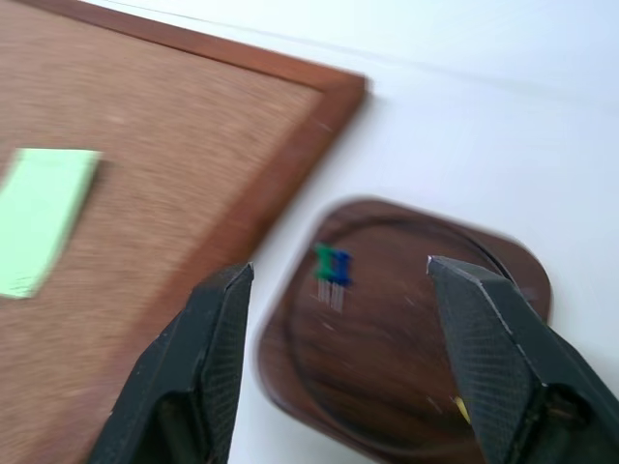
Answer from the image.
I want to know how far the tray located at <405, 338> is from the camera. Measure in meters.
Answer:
It's roughly 0.135 meters from the lens.
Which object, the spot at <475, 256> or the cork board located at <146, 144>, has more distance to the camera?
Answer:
The cork board located at <146, 144> is the more distant one.
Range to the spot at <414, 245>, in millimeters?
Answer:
Maybe 154 millimeters.
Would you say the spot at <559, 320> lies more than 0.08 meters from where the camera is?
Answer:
yes
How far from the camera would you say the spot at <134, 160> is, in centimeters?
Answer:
Looks like 20.0 centimeters.
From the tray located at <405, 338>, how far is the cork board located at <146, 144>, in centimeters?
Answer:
Just about 16.5 centimeters.
